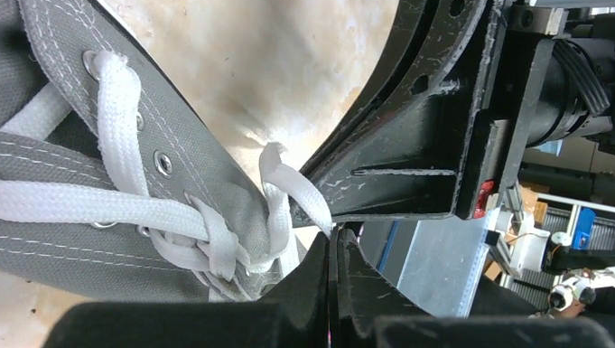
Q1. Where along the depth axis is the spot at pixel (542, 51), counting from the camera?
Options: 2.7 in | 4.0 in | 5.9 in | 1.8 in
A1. 5.9 in

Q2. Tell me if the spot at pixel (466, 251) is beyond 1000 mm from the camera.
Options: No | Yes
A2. No

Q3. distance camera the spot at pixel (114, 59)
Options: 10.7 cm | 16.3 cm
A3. 10.7 cm

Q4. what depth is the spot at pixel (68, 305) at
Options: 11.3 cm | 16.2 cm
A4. 16.2 cm

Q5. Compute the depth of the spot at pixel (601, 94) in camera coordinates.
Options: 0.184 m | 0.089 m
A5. 0.184 m

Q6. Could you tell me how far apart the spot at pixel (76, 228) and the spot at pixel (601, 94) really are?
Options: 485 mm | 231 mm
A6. 231 mm

